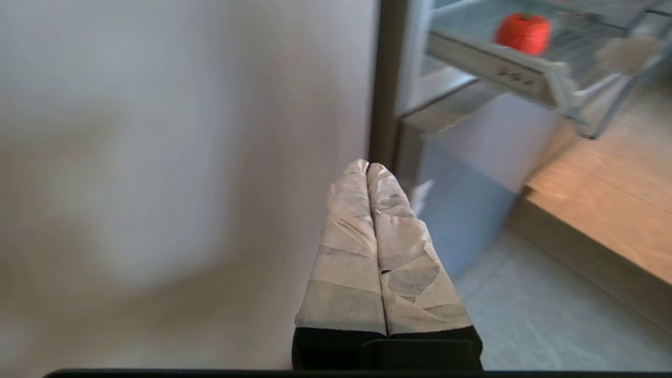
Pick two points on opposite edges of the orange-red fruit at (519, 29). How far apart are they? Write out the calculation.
Real size ≈ 7.6 cm
Edges: (501, 23), (548, 40)
Apparent size = √((548 − 501)² + (40 − 23)²) = 50 px
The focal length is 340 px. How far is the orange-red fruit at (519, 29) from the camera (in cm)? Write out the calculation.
Depth = focal length × real size / apparent size = 340 × 7.6 / 50 = 51.7 cm
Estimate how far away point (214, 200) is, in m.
0.400
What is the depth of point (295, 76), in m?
0.377
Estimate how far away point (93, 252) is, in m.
0.335
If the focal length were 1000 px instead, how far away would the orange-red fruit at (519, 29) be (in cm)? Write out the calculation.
Depth = focal length × real size / apparent size = 1000 × 7.6 / 50 = 152.0 cm
